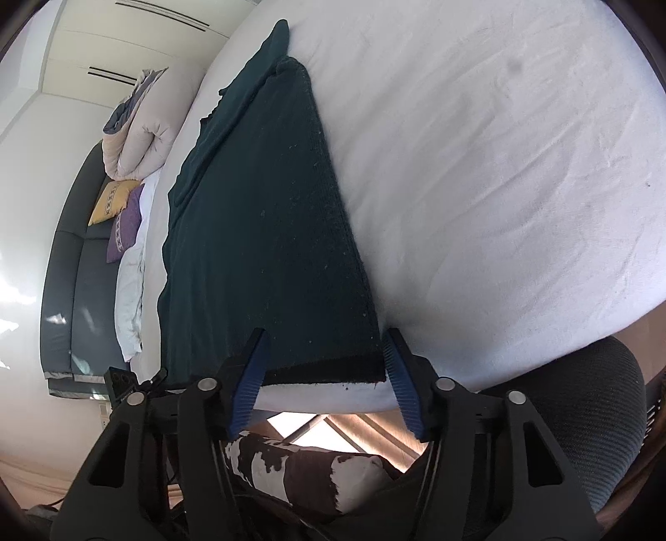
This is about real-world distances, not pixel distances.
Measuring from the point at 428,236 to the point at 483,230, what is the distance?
0.028 meters

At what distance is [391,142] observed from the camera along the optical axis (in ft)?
0.445

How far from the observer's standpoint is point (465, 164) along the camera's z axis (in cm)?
10.2

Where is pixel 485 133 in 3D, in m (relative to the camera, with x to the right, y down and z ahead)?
(0.075, -0.067, 0.094)

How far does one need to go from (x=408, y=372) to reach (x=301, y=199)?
0.453 ft

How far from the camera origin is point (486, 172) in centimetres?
9.4

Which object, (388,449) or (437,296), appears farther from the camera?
(388,449)

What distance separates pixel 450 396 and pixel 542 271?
5.8cm

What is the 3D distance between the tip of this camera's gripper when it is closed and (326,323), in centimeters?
2.0

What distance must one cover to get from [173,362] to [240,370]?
1.256ft

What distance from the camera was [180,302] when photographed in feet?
1.206

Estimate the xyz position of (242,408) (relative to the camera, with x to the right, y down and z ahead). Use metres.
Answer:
(-0.030, 0.047, 0.076)

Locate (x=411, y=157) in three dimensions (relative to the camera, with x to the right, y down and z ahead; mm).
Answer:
(44, -63, 125)

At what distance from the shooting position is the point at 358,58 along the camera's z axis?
168 mm

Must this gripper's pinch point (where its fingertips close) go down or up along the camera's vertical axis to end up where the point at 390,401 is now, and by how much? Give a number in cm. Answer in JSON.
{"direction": "down", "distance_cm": 3.5}

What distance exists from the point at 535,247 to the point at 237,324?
22.5 cm

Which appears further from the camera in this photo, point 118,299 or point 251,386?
point 118,299

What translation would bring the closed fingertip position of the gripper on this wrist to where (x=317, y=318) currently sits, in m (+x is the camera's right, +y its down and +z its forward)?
(-0.009, -0.009, 0.024)

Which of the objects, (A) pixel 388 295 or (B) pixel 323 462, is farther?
(B) pixel 323 462

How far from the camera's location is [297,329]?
16.4 centimetres

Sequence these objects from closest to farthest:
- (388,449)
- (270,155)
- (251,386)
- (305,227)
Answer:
(251,386), (305,227), (270,155), (388,449)

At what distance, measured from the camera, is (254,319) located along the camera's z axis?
0.656ft

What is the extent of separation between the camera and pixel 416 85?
0.125 m

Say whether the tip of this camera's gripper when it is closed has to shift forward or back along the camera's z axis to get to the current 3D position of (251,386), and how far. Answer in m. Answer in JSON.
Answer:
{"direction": "back", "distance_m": 0.039}

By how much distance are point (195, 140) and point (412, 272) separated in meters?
0.730

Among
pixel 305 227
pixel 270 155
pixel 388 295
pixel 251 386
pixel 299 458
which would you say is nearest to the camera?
pixel 251 386

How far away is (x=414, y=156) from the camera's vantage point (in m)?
0.123
